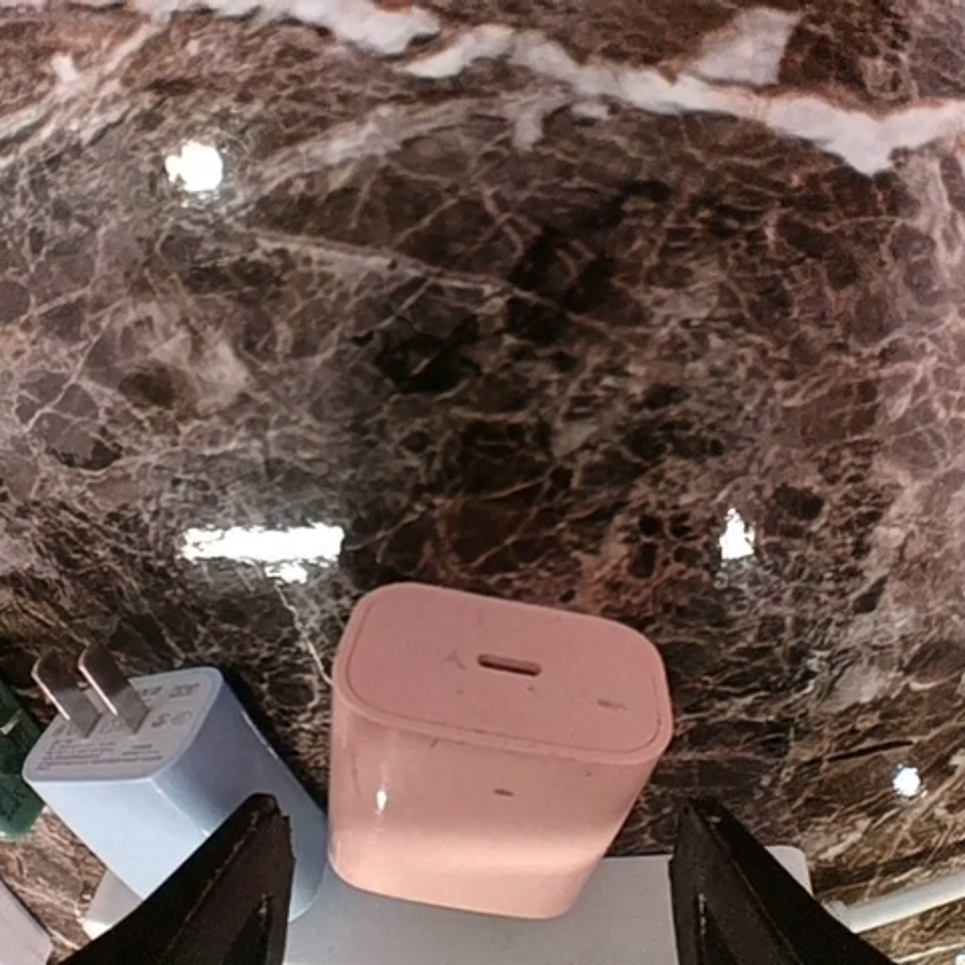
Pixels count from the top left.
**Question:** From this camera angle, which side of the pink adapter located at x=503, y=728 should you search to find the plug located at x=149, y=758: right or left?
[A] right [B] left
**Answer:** [B]

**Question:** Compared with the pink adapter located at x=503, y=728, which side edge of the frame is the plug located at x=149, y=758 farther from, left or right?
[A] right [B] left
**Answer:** [A]

